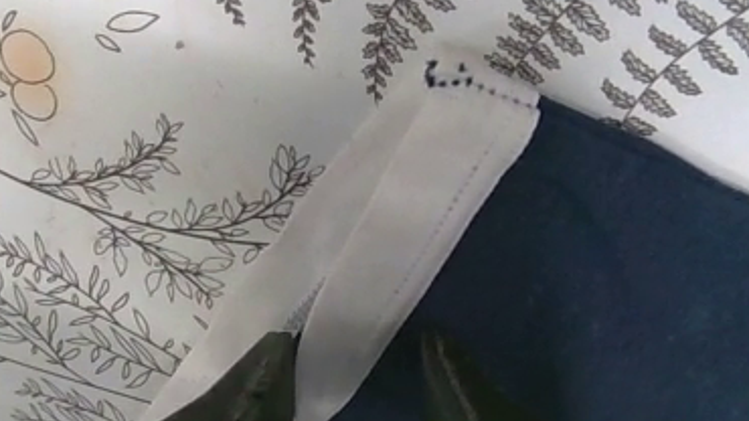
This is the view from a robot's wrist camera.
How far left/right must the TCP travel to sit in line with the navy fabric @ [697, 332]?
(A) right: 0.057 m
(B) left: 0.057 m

(A)

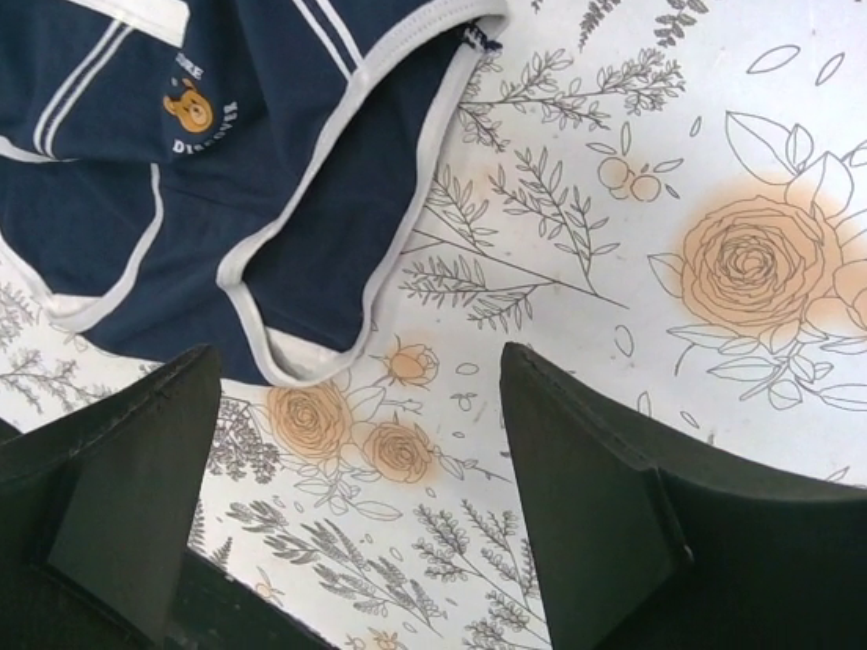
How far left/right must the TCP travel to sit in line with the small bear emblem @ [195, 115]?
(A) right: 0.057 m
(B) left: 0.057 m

(B)

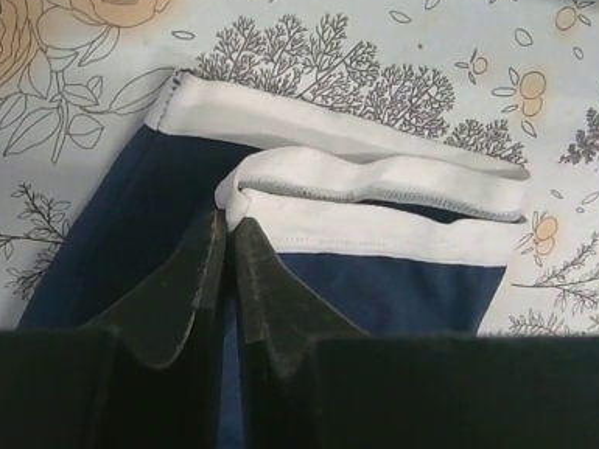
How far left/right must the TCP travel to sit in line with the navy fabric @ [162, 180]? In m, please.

Left: 0.019 m

